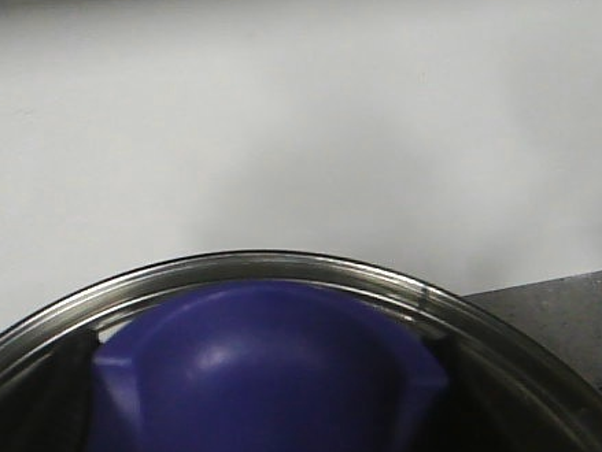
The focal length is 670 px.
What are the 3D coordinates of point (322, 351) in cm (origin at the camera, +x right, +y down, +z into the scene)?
(0.3, 1.9, 10.6)

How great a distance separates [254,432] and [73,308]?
63 mm

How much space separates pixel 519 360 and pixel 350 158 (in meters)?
0.286

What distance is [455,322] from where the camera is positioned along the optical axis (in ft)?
0.501

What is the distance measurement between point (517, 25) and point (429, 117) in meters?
0.071

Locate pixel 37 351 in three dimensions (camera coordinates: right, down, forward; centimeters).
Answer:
(-5.6, 2.6, 14.3)

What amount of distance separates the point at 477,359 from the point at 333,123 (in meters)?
0.312

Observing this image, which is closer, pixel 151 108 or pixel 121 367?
pixel 121 367

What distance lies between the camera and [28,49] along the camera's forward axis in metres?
0.332

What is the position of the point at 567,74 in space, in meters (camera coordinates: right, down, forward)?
(0.164, -0.094, 0.425)

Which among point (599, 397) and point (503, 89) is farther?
point (503, 89)

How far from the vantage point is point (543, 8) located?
39.4 cm

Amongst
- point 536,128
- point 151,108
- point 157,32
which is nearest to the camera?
point 157,32

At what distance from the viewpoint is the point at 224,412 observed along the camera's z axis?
0.103 metres

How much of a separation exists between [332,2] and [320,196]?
0.417ft

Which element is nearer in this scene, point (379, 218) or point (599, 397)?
point (599, 397)

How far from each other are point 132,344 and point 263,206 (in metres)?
0.330

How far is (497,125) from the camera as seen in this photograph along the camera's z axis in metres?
0.435

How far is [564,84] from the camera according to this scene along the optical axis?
0.429 m

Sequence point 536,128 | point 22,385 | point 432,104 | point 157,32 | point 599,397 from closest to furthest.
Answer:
1. point 22,385
2. point 599,397
3. point 157,32
4. point 432,104
5. point 536,128

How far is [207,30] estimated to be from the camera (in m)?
0.350

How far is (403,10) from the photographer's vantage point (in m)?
0.373

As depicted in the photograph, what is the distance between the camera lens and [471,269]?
51.0 centimetres
